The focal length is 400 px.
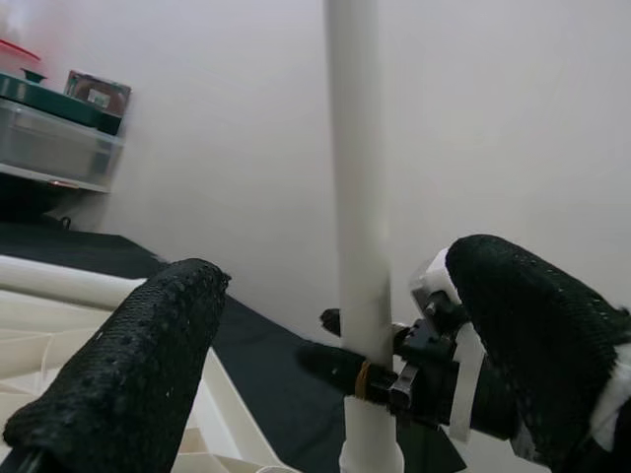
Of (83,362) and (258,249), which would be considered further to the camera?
(258,249)

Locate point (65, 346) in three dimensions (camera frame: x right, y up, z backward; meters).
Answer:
(-0.251, -0.111, -0.398)

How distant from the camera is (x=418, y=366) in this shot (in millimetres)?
236

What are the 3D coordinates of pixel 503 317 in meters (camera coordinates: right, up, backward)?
(0.038, -0.017, -0.081)

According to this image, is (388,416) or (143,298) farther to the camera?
(388,416)

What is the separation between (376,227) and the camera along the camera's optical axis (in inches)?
9.43

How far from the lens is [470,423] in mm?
223

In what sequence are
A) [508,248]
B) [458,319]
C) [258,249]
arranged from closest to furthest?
[508,248] < [458,319] < [258,249]

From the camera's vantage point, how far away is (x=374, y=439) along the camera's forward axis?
10.05 inches

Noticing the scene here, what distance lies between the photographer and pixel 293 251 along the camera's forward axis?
0.809 meters

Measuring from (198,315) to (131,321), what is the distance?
1.7 cm

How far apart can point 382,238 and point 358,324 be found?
0.057m

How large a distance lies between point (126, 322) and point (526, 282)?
2.83 inches

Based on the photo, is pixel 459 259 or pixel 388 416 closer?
pixel 459 259

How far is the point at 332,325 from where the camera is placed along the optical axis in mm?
297

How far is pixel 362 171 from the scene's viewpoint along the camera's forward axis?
23.0 cm

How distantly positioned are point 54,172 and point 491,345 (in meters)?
1.081

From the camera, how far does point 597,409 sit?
6.1 centimetres

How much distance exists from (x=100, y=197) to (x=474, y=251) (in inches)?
45.18

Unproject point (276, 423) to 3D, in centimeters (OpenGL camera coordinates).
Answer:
(-4.4, -20.3, -43.0)

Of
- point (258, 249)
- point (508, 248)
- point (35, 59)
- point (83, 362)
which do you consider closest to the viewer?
point (83, 362)

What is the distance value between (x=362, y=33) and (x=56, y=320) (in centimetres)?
43.4

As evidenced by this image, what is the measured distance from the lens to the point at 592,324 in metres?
0.063
